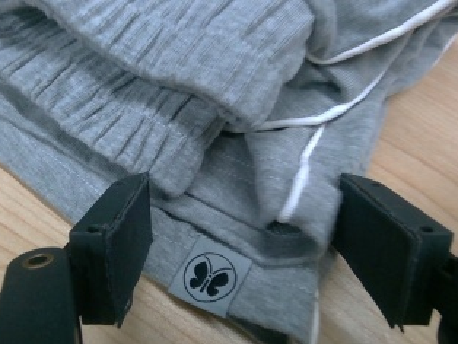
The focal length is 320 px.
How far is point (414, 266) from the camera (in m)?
0.064
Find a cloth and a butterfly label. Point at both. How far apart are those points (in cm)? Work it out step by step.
Cloth: at (156, 76), depth ≈ 9.7 cm
Butterfly label: at (212, 273), depth ≈ 10.1 cm
Offset in the image plane ≈ 6.4 cm
Depth offset = 10.1 - 9.7 = 0.4 cm
Distance = √(offset in the image plane² + depth offset²) = √(6.4² + 0.4²) = 6.4 cm
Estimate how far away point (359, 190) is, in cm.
8.2
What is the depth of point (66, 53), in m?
0.123
